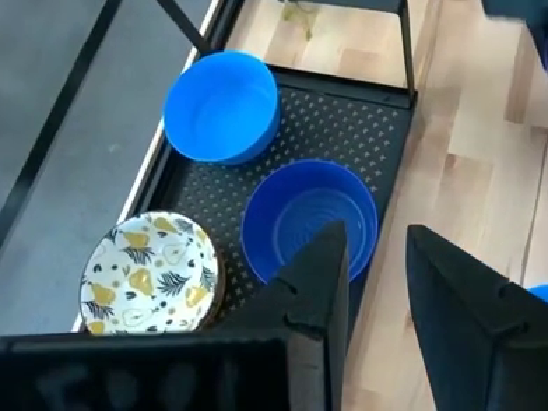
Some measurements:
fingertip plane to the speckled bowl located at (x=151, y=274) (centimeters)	26.1
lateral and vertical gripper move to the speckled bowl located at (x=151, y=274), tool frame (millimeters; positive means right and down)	-186, 184
